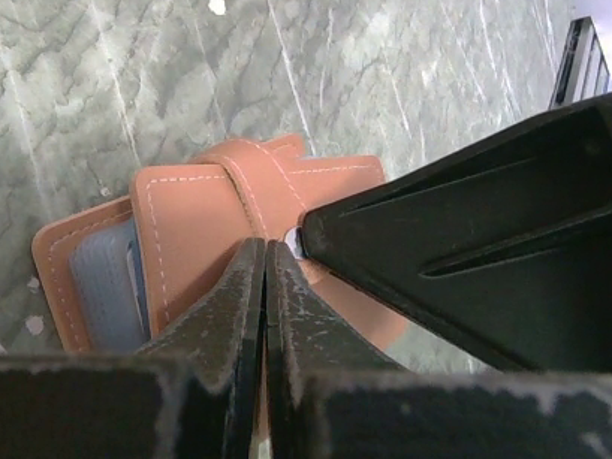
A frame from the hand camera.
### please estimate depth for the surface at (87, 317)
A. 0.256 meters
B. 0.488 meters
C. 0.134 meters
C.

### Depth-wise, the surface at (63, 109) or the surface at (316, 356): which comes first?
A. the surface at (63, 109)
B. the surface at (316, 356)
B.

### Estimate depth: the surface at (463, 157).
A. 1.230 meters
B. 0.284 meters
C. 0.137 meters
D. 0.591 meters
C.

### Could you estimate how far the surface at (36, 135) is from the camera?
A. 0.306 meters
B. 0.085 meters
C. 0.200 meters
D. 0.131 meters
D.

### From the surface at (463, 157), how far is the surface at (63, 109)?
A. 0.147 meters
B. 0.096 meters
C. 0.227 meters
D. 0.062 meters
B.

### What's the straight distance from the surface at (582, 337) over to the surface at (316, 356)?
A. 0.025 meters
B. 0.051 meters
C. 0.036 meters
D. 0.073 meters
D.

